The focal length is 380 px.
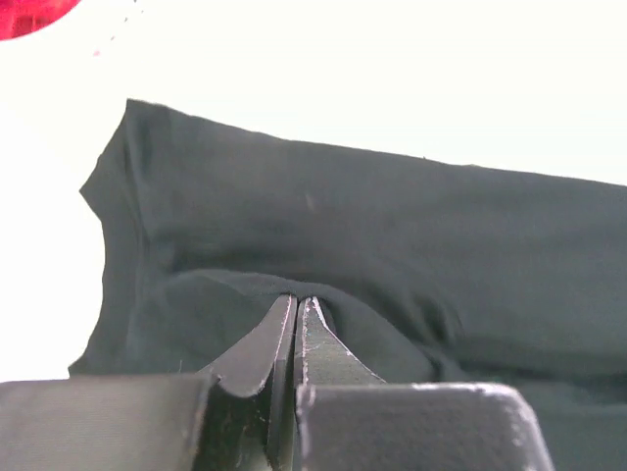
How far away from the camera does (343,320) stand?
0.824 ft

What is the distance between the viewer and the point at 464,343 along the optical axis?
258 mm

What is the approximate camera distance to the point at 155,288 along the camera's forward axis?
0.851 feet

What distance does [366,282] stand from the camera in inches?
10.21

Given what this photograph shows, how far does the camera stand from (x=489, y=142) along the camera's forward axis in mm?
260

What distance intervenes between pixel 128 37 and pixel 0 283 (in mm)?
189

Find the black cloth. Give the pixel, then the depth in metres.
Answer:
(392, 235), 0.260 metres

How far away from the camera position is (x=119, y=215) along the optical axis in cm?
25.9

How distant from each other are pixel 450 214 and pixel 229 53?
0.186 metres

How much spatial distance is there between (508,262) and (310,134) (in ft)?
0.530

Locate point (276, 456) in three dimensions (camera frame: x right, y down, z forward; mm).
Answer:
(-8, 39, 68)

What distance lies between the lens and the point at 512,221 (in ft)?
0.853

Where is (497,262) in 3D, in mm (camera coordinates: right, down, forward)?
(121, 16, 260)

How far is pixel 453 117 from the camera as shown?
26.0 centimetres

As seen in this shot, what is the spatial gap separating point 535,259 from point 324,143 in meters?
0.165
